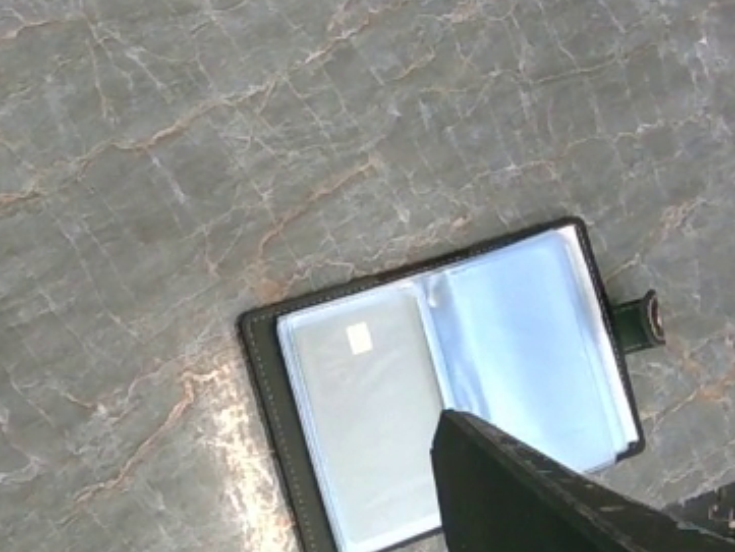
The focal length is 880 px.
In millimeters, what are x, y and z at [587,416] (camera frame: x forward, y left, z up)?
(382, -87, -58)

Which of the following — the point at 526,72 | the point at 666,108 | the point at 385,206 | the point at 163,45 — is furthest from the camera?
the point at 666,108

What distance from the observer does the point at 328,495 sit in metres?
0.330

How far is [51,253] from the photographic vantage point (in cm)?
30.3

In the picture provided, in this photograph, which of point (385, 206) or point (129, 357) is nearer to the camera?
point (129, 357)

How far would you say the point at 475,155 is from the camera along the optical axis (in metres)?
0.381

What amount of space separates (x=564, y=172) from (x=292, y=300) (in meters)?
0.137

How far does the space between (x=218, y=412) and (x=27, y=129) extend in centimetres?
12.5

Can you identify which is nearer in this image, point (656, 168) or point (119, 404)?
point (119, 404)

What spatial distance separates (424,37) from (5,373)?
0.215m

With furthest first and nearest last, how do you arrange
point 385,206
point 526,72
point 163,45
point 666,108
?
point 666,108
point 526,72
point 385,206
point 163,45

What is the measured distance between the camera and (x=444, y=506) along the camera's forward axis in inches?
5.83

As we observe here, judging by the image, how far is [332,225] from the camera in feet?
1.153

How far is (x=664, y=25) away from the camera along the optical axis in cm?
43.0

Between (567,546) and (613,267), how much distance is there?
315mm

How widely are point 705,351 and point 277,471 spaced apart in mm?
204

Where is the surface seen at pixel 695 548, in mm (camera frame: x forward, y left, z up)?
(95, -32, -28)

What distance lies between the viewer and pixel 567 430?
14.85 inches

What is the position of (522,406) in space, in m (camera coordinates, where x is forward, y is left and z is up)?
(0.369, -0.060, -0.053)

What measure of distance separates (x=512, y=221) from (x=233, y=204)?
0.121 meters

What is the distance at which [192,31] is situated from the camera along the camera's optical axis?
335 mm

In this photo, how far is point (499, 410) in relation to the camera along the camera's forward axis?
365mm

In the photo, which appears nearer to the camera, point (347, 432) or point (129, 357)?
point (129, 357)
